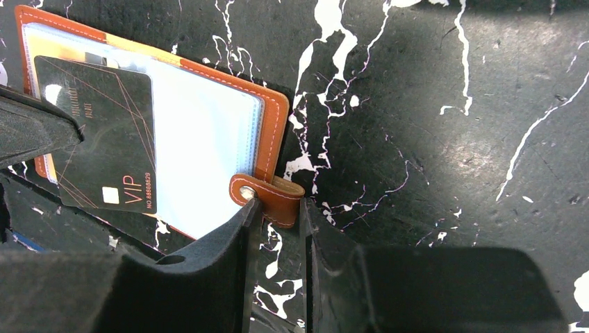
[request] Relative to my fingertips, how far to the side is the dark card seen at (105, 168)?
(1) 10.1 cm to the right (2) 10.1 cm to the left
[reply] 2
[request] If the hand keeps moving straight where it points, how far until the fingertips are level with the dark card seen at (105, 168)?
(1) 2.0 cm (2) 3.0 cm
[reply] 2
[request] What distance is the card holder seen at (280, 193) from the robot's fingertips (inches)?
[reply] 0.4 in.
